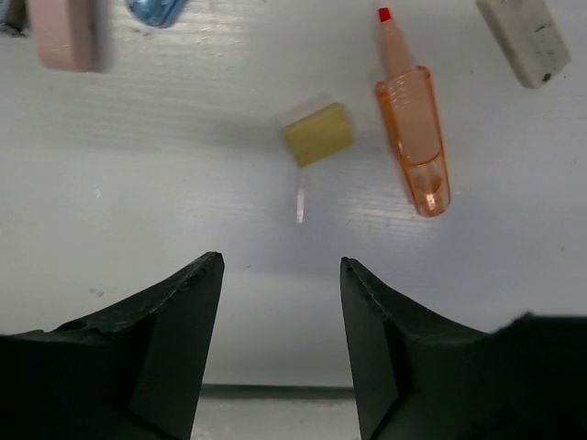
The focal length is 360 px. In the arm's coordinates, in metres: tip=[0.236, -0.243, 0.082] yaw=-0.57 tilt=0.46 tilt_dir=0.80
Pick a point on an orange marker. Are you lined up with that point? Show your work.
Orange marker: at (406, 100)
Where the gripper would land: (272, 202)
Gap right in the picture ≈ 0.068 m
Gap up in the picture ≈ 0.058 m
Picture right, in the arm's axes = (cos(yaw), sin(yaw)) = (cos(-0.57), sin(-0.57)) = (0.842, -0.540)
Picture up, in the arm's axes = (-sin(yaw), cos(yaw)) = (0.540, 0.842)
Move = gap right × picture right + gap up × picture up = 0.068 × (0.842, -0.540) + 0.058 × (0.540, 0.842) = (0.089, 0.012) m
Target = tip + move = (0.236, -0.243) + (0.089, 0.012) = (0.325, -0.231) m
Distance to move = √(0.089² + 0.012²) = 0.090 m
Lined up (within 0.02 m)? 0.090 ≥ 0.02, so no
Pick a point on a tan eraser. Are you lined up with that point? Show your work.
Tan eraser: at (61, 23)
Where the gripper would land: (272, 202)
Gap right in the picture ≈ -0.086 m
Gap up in the picture ≈ 0.091 m
Picture right, in the arm's axes = (cos(yaw), sin(yaw)) = (cos(-0.57), sin(-0.57)) = (0.842, -0.540)
Picture up, in the arm's axes = (-sin(yaw), cos(yaw)) = (0.540, 0.842)
Move = gap right × picture right + gap up × picture up = -0.086 × (0.842, -0.540) + 0.091 × (0.540, 0.842) = (-0.023, 0.123) m
Target = tip + move = (0.236, -0.243) + (-0.023, 0.123) = (0.213, -0.120) m
Distance to move = √((-0.023)² + 0.123²) = 0.125 m
Lined up (within 0.02 m)? 0.125 ≥ 0.02, so no
